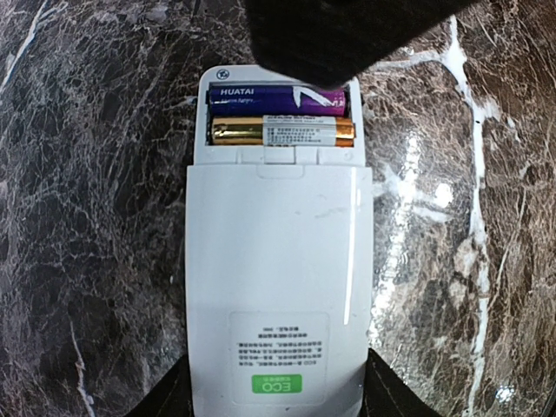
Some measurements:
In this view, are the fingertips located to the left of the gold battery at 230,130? no
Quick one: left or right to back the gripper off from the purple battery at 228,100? right
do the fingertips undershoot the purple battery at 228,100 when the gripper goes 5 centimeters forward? no
